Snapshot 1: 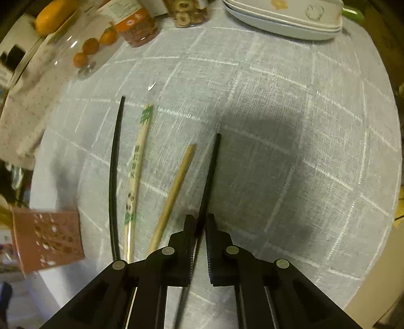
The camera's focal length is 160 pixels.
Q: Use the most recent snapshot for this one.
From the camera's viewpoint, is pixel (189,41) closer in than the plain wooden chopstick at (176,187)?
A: nope
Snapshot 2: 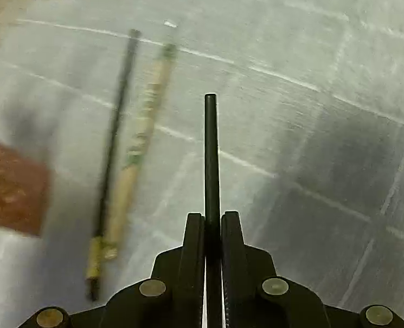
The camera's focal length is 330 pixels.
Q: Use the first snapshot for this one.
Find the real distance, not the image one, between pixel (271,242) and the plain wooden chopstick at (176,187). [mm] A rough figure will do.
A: 89 millimetres
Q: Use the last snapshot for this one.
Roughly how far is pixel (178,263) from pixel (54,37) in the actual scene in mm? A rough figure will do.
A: 366 millimetres
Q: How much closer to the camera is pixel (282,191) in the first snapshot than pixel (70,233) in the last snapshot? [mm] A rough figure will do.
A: 153 millimetres
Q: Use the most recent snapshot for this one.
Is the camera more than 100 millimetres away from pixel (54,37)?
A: yep
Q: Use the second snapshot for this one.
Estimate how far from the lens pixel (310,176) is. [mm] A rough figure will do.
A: 211 millimetres
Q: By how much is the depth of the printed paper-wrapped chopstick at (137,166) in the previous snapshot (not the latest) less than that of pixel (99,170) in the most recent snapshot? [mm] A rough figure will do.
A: 132 millimetres
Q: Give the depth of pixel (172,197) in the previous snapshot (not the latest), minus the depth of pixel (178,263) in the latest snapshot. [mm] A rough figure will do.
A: 35 millimetres
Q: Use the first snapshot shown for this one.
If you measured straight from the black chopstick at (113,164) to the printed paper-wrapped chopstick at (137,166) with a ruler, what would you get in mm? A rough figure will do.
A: 35 millimetres
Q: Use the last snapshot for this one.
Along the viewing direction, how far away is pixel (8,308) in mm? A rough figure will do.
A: 263 millimetres
